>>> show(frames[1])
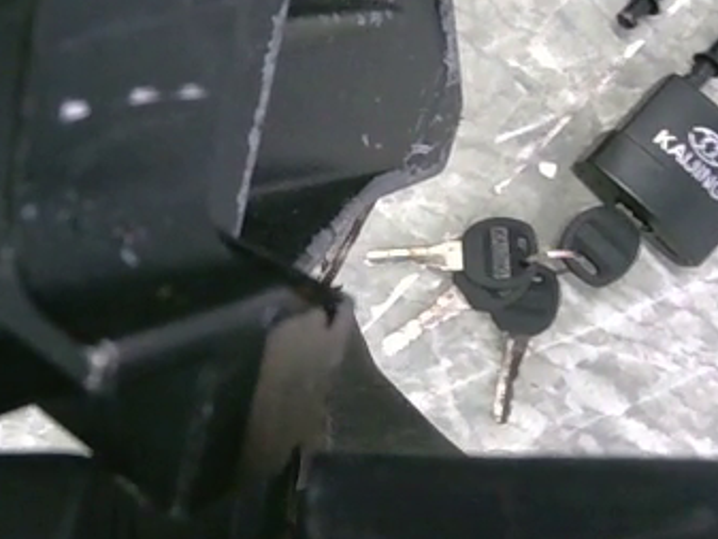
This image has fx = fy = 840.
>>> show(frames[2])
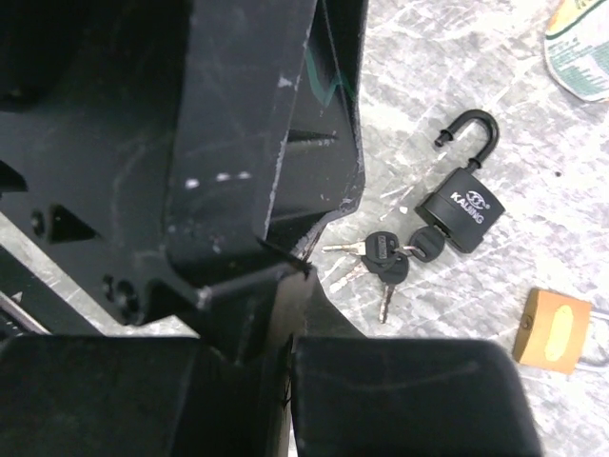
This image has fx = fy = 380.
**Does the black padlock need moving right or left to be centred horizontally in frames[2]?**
left

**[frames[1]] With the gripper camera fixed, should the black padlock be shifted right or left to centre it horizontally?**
left

